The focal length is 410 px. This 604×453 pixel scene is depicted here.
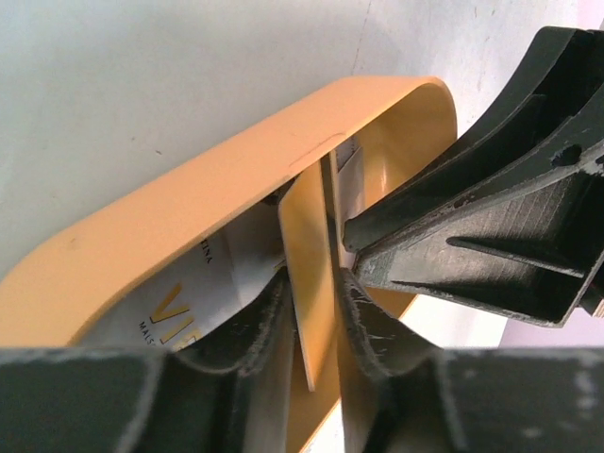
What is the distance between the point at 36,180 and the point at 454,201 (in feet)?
0.401

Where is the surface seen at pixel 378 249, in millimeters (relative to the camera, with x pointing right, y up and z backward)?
(27, -8, -141)

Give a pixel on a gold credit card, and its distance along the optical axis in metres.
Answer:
(307,236), 0.136 metres

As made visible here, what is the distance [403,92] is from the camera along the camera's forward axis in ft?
0.433

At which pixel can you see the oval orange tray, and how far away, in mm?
(152, 216), 94 mm

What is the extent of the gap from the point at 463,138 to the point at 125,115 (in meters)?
0.128

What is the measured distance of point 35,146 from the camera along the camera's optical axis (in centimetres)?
9.7

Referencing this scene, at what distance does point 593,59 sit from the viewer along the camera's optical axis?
149 mm

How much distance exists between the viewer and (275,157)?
108 mm

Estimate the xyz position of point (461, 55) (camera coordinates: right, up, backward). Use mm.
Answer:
(107, 115, -268)

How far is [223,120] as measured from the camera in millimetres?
136

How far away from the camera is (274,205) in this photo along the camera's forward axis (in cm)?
15.0

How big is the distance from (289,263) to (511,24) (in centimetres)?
32.3

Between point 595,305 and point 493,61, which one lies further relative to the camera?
point 493,61

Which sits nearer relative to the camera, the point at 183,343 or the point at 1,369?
the point at 1,369

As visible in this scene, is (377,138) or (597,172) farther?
(377,138)

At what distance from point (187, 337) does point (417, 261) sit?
0.082m

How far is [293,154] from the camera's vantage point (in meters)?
0.107

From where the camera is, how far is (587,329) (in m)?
0.670
